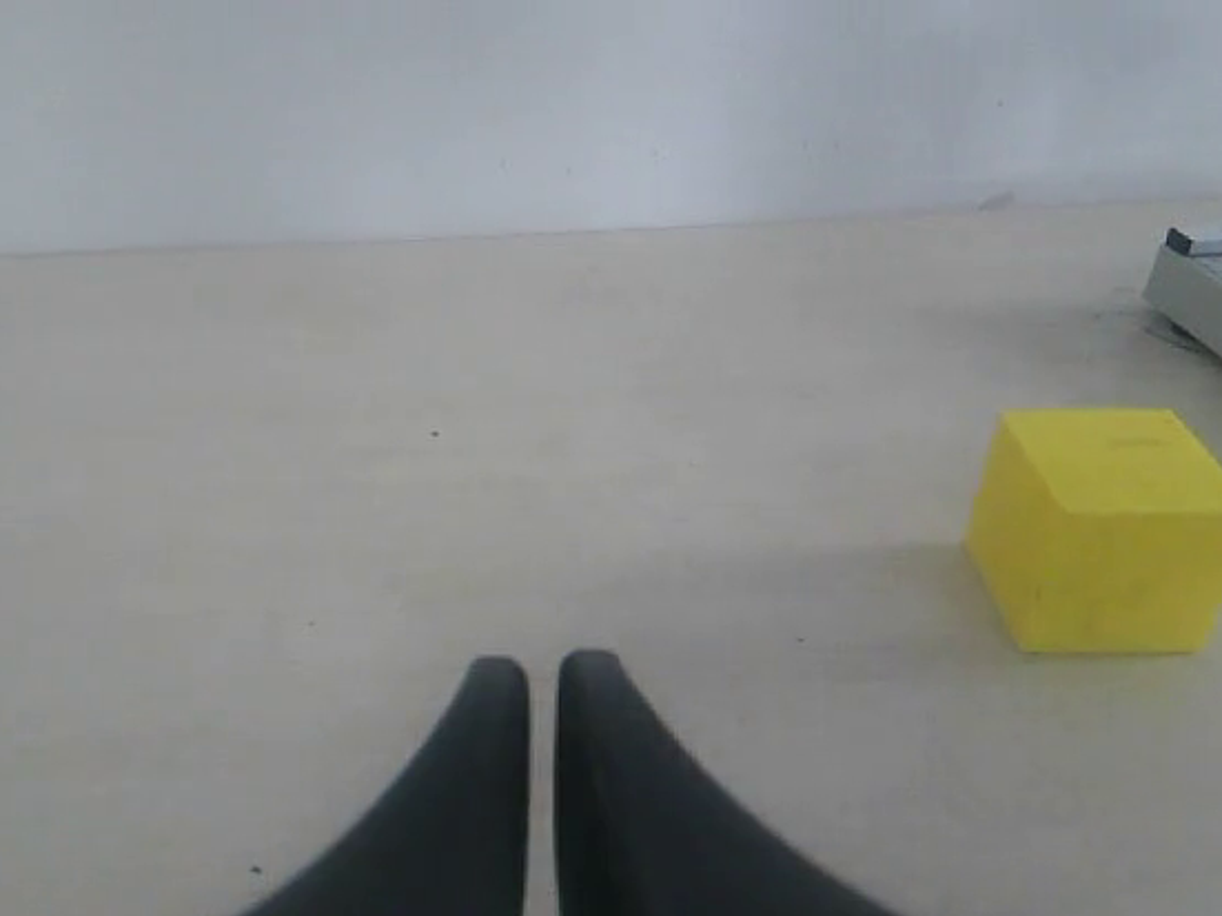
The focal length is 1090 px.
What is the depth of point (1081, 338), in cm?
56.4
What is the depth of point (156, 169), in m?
0.636
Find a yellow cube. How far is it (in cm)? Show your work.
Position in the image: (1112, 531)
Endpoints: (1112, 411), (1112, 650)
Size in the image = 650 - 411 = 239 px
Real size ≈ 8.3 cm
Depth = focal length * real size / size in the image = 1090 * 8.3 / 239 = 37.9 cm
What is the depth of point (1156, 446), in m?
0.372
